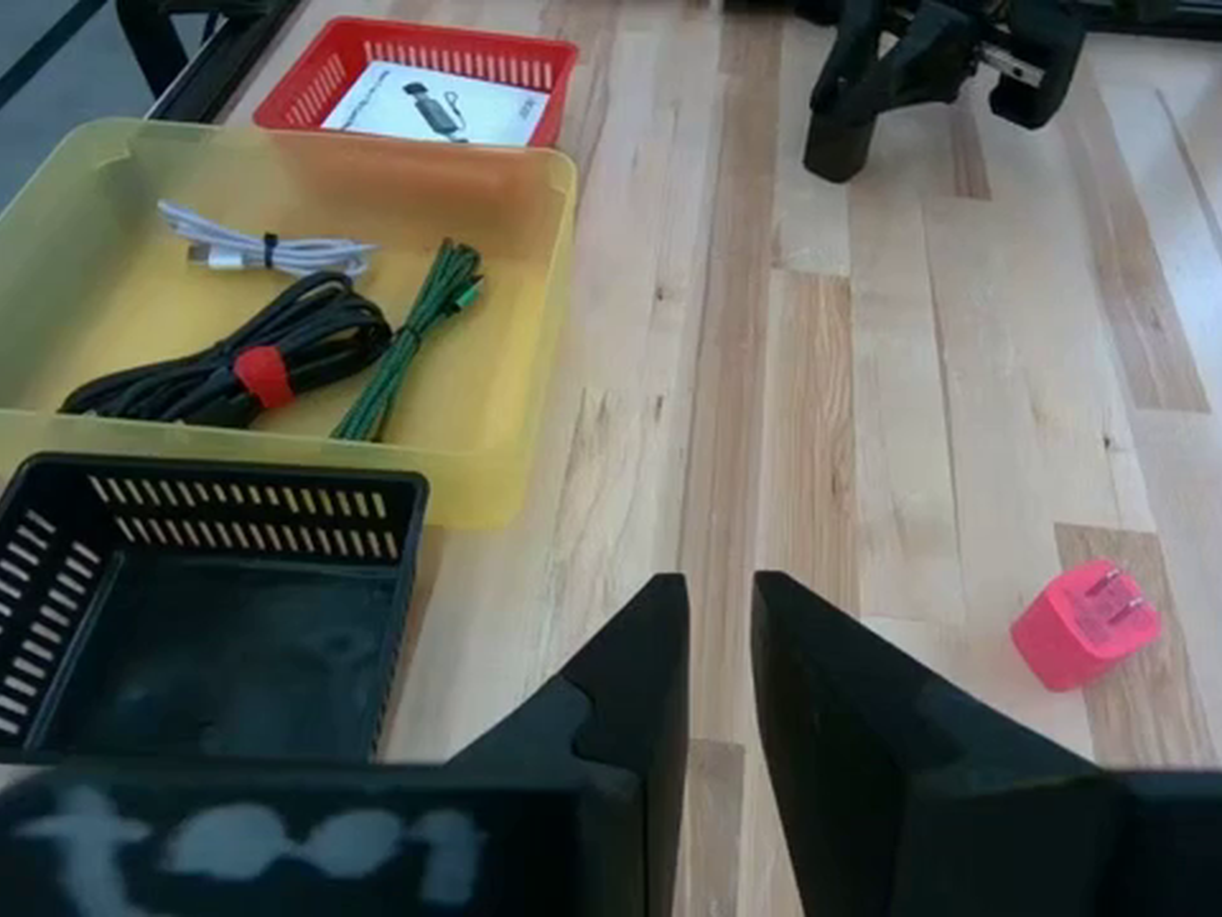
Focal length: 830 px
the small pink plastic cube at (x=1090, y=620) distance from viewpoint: 30 cm
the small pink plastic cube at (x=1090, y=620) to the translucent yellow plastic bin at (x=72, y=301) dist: 48 cm
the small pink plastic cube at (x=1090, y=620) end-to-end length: 5 cm
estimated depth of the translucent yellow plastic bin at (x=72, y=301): 40 cm
